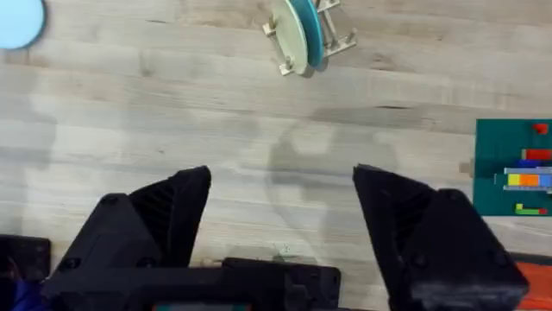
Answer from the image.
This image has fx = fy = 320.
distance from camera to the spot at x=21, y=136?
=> 52.8 centimeters.
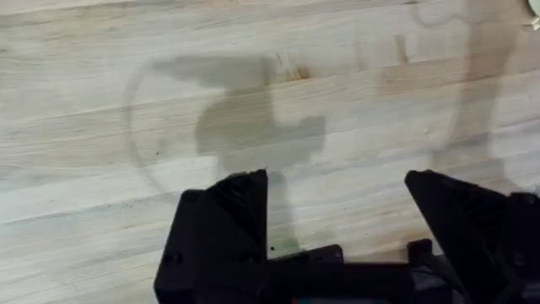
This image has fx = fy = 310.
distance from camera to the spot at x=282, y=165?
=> 49.8 centimeters.
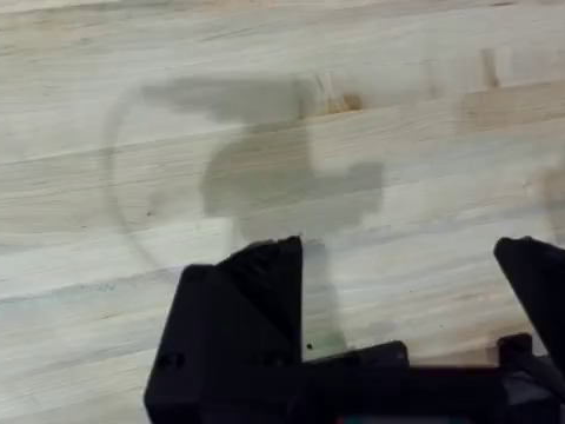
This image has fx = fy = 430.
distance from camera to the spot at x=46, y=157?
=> 44.9 centimeters.
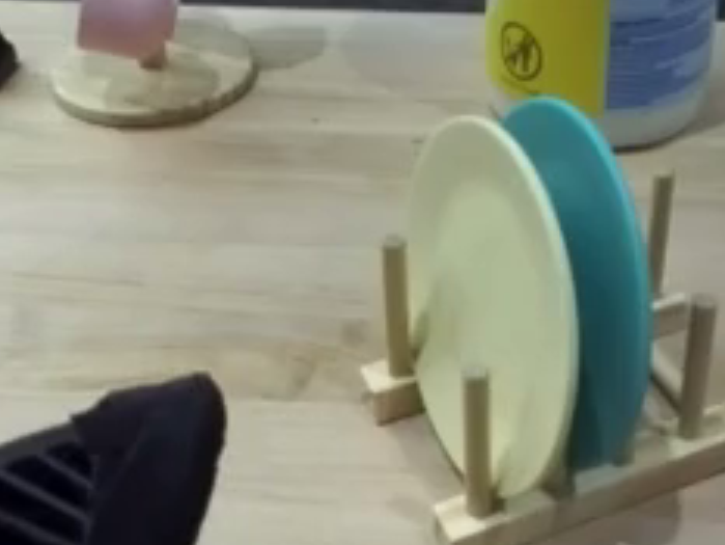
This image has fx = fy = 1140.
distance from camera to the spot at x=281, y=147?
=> 54.2 centimeters.
